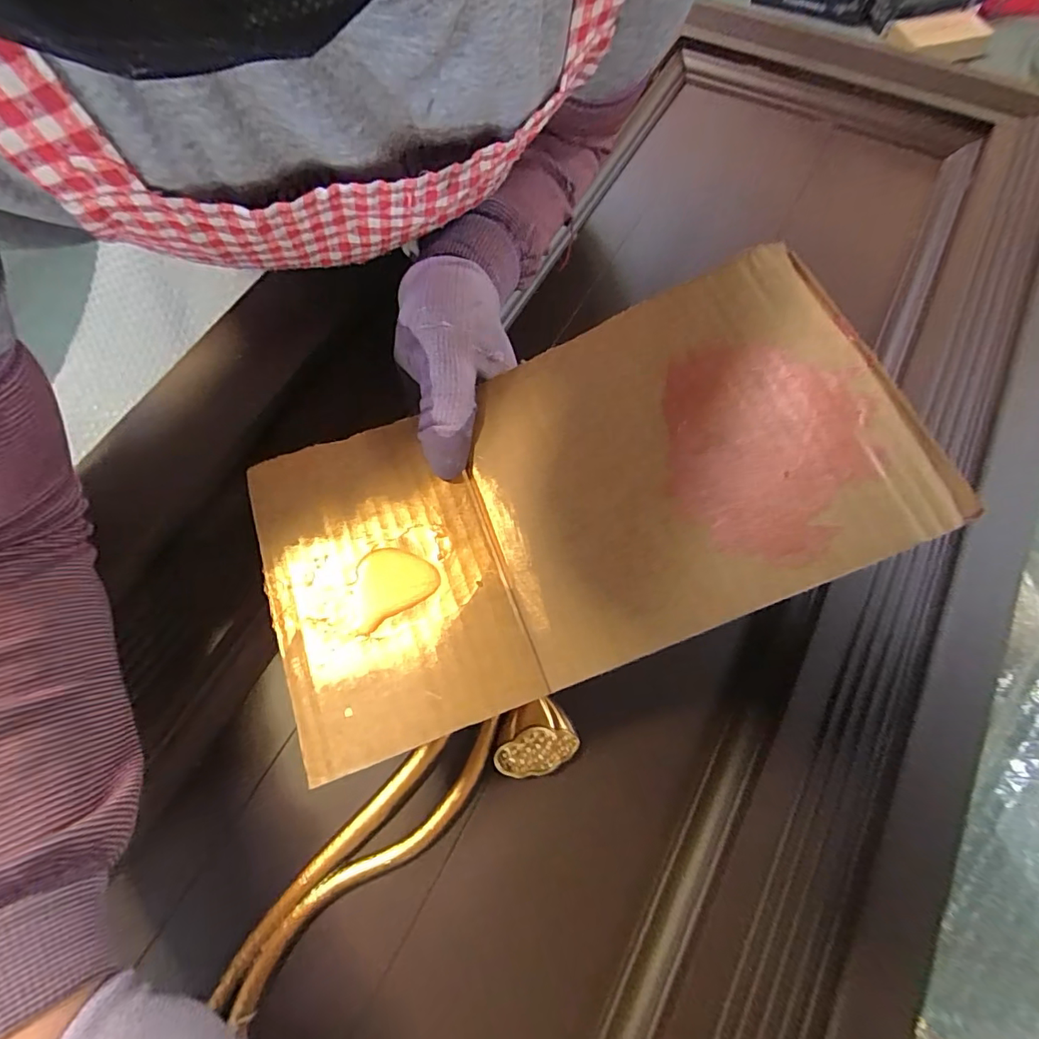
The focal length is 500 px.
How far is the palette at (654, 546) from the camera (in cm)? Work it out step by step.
Opposite edges: (275, 644), (900, 389)
True size ≈ 30.9 cm
Apparent size = sqrt((900 - 275)^2 + (644 - 389)^2) = 675 px
Depth = focal length * true size / apparent size = 500 * 30.9 / 675 = 22.9 cm
